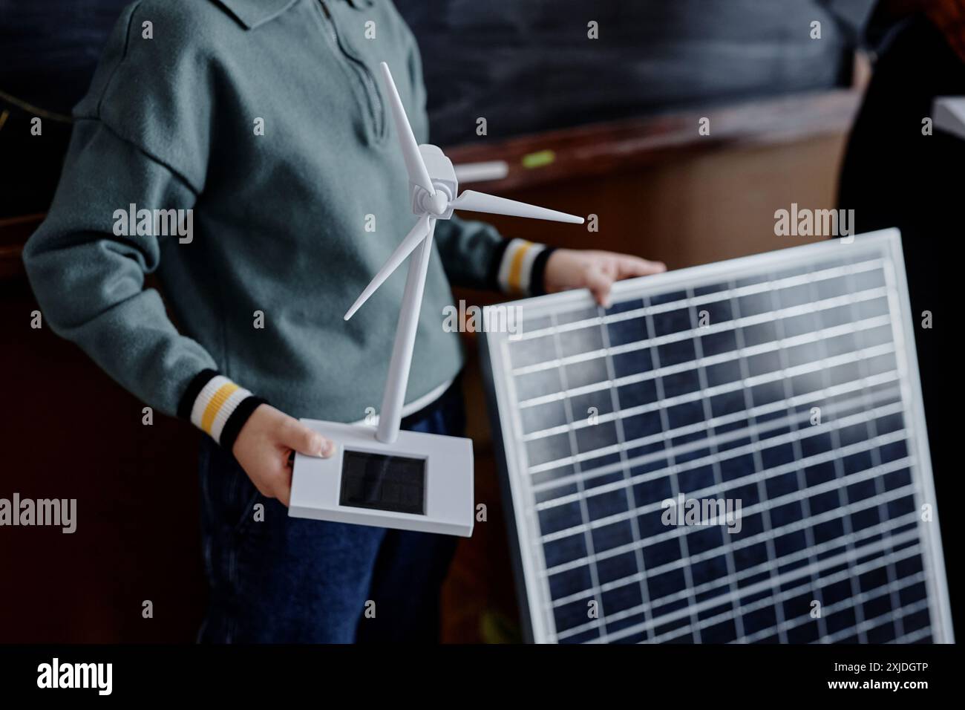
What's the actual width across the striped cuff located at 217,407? 0.2 feet.
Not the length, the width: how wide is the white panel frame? 1.6 feet.
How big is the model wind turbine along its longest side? 1.4 feet.
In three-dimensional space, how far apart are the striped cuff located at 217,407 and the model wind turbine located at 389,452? 0.5 feet.
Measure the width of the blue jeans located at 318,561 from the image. 0.9 feet.
